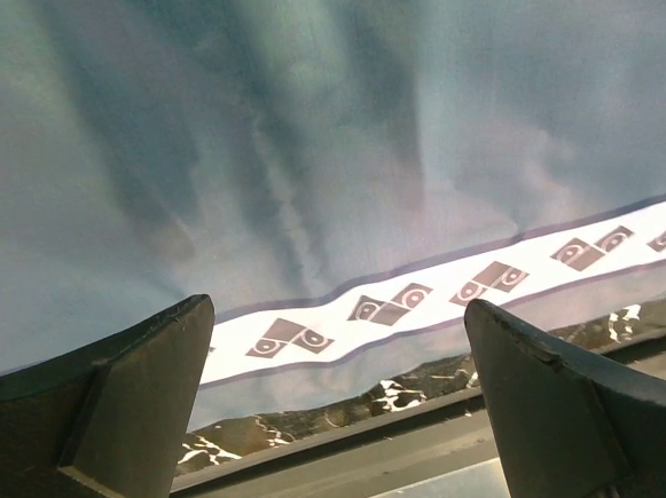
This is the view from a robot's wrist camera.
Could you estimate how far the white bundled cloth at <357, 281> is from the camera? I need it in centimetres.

White bundled cloth not visible

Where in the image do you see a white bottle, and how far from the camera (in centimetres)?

Not in frame

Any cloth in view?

Yes

